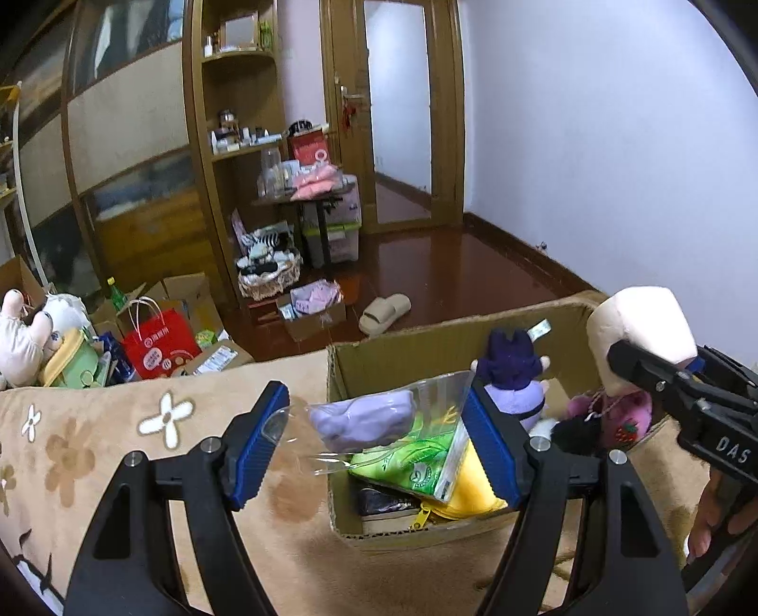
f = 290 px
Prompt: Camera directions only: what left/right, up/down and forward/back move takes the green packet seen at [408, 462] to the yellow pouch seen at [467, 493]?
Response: 4.4cm to the right; 3.3cm down; 0.4cm forward.

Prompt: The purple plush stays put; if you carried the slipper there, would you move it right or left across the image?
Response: Right.

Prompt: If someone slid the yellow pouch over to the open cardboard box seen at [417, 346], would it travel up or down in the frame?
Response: Up.

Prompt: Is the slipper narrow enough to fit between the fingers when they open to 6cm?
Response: No.

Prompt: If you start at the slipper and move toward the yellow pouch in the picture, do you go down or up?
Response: Down.

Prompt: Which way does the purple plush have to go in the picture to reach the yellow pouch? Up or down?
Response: Down.

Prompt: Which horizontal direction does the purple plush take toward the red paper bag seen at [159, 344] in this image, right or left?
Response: Left.

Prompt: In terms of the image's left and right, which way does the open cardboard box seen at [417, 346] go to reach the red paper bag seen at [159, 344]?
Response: Left.

